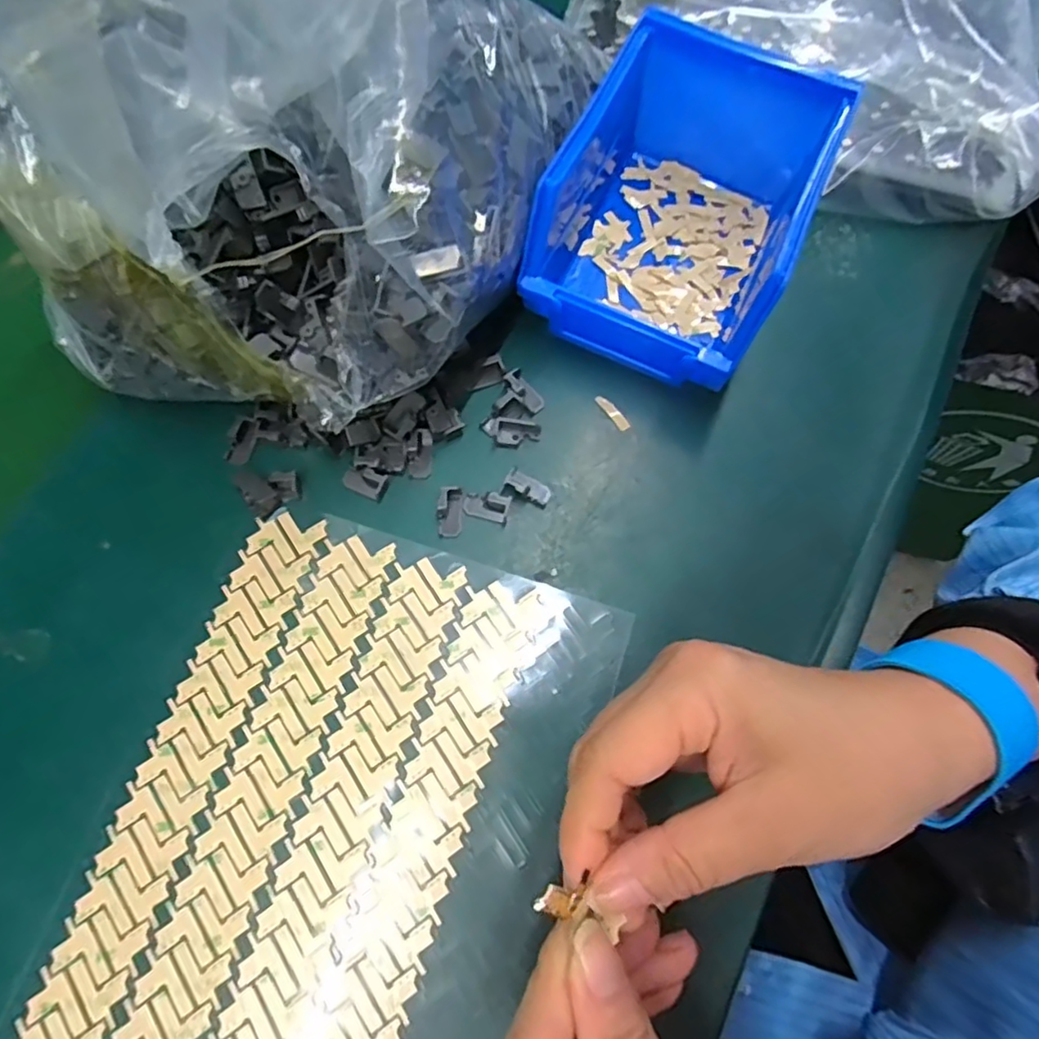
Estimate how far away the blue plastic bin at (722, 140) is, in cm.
29.7
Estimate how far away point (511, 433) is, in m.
0.289
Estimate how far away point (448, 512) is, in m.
0.280
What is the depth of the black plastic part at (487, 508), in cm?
28.6
